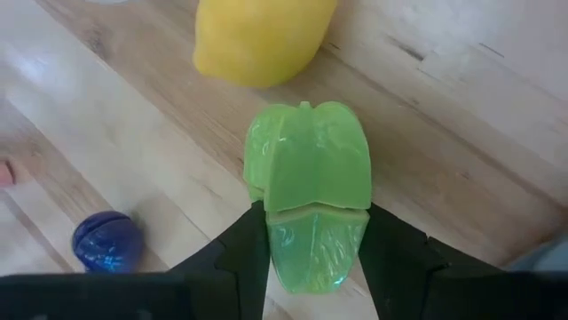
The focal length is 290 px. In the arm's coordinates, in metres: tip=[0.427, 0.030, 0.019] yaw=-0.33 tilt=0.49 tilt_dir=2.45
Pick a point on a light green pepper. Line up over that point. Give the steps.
Light green pepper: at (309, 178)
Spot straight below the gripper: (313, 210)
Error right in the picture ~ 0.005 m
Error up in the picture ~ 0.017 m
Picture right, in the arm's axes = (cos(yaw), sin(yaw)) = (cos(-0.33), sin(-0.33)) = (0.946, -0.324)
Picture up, in the arm's axes = (-sin(yaw), cos(yaw)) = (0.324, 0.946)
Move = error right * picture right + error up * picture up = 0.005 * (0.946, -0.324) + 0.017 * (0.324, 0.946) = (0.010, 0.014) m
Target = tip + move = (0.427, 0.030) + (0.010, 0.014) = (0.437, 0.044) m
Distance to move = sqrt(0.010**2 + 0.014**2) = 0.017 m
Lined up already (within 0.02 m)? 0.017 < 0.02, so yes
